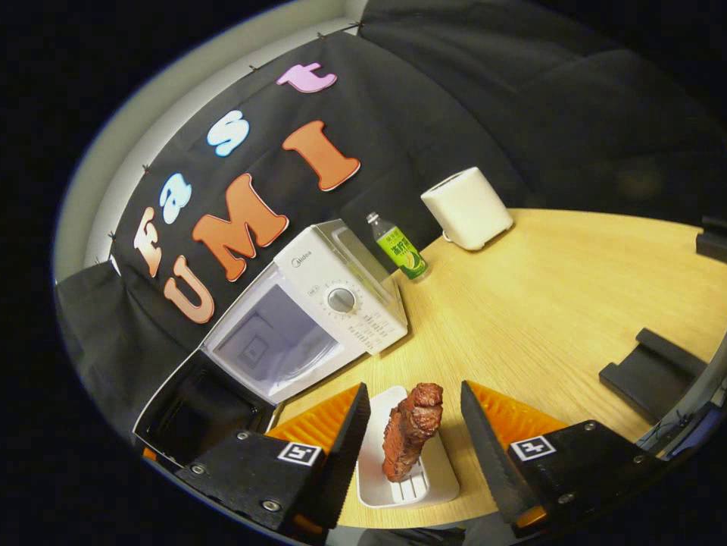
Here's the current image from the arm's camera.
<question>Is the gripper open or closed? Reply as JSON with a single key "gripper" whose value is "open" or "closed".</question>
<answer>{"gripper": "open"}</answer>
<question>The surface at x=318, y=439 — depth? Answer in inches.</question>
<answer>~3.3 inches</answer>
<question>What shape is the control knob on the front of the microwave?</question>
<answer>The knob is round.</answer>
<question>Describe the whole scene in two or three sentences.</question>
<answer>A wide-angle view shows a light wooden table holding a white microwave, a bottle with a green label, a white appliance and a white tray with a reddish-brown, meat-like item on it. Behind the table hangs a dark cloth with colourful letters reading "Fast UMI". Two black and orange gripper fingers reach in from the bottom of the view.</answer>
